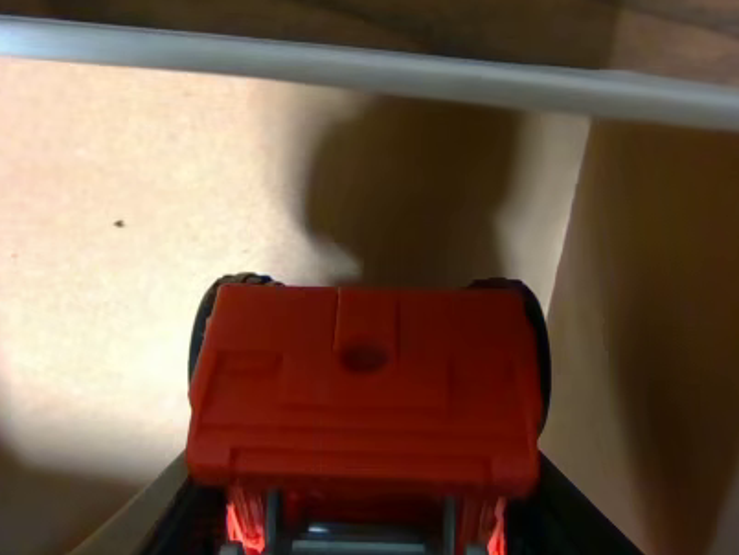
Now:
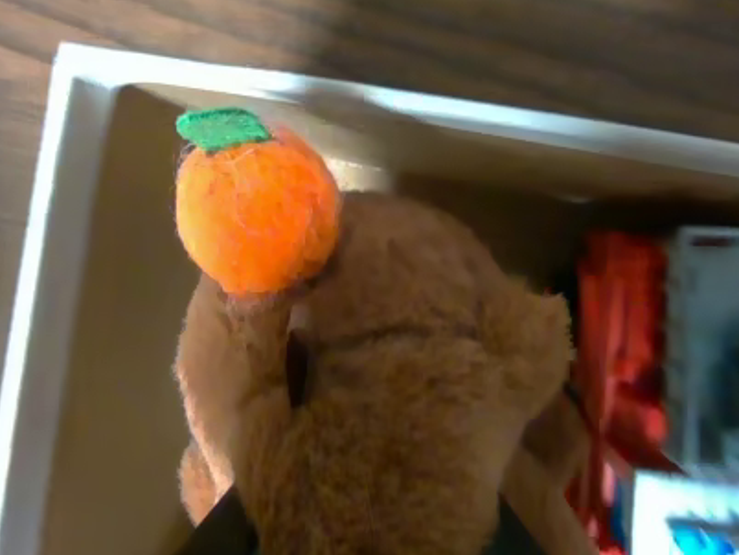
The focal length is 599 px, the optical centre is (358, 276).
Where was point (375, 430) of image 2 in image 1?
moved
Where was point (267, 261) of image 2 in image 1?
out of view
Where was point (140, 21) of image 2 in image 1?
out of view
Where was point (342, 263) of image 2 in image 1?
moved
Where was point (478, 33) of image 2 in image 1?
out of view
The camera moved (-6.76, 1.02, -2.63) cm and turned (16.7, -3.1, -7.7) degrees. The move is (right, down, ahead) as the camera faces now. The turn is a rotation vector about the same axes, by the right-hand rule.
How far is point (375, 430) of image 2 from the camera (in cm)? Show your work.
In image 1: it moved, so can't triangulate
Depth by eye ~ 7.3 cm
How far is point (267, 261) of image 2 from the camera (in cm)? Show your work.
In image 1: out of view, so can't triangulate
Depth by eye ~ 7.9 cm
